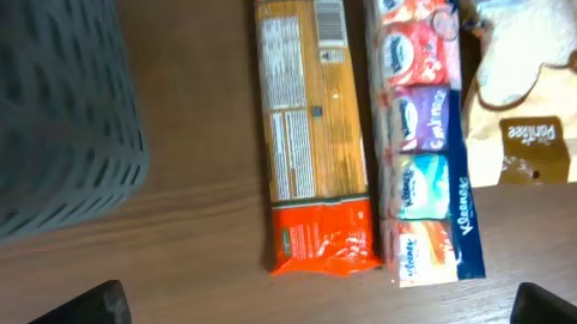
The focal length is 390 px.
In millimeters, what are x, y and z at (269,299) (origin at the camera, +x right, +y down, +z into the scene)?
(-16, 124, 352)

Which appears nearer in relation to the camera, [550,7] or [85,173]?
[85,173]

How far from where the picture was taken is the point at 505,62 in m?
0.349

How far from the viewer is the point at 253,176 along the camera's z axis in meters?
0.363

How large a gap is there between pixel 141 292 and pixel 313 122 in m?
0.213

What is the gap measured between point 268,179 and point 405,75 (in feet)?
0.498

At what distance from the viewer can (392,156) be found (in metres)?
0.319

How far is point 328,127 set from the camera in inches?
13.18

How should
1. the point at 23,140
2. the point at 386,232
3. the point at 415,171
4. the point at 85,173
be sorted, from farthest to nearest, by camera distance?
the point at 386,232
the point at 415,171
the point at 85,173
the point at 23,140

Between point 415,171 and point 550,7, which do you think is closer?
point 415,171

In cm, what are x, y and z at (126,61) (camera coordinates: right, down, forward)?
(-14.0, -8.8, 34.9)

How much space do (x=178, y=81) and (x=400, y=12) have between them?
209mm

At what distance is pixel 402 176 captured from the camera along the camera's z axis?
0.301 m

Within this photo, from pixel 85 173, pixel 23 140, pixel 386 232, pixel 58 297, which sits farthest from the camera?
pixel 58 297

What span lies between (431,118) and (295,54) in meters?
0.129

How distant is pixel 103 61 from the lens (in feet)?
0.867

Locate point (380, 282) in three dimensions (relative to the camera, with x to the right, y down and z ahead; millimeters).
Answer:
(85, 111, 352)

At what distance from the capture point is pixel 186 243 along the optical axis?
35.8 cm

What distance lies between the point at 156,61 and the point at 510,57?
13.17 inches

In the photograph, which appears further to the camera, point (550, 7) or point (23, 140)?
point (550, 7)

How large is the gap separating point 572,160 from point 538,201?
5.0cm

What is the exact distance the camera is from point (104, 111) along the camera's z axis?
245mm

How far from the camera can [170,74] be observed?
373mm
